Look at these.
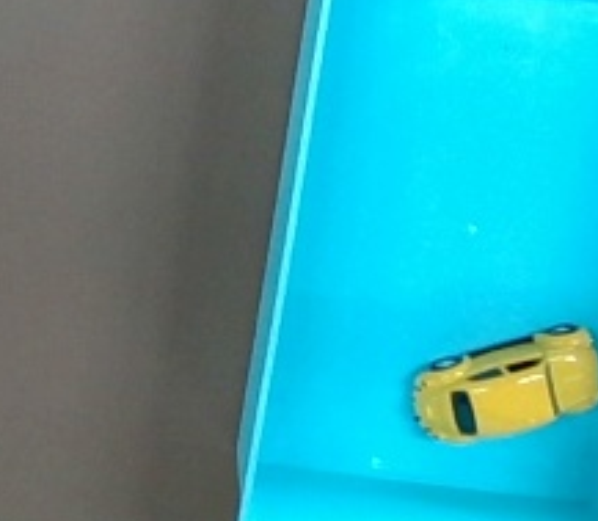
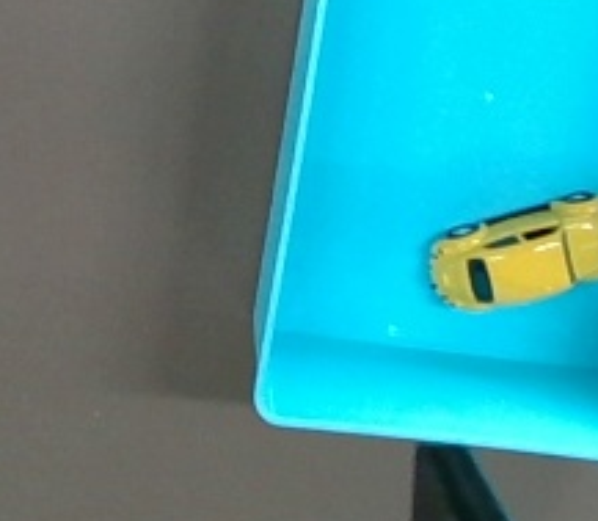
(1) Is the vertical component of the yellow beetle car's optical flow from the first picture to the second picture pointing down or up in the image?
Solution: up
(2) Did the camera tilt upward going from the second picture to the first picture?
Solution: yes
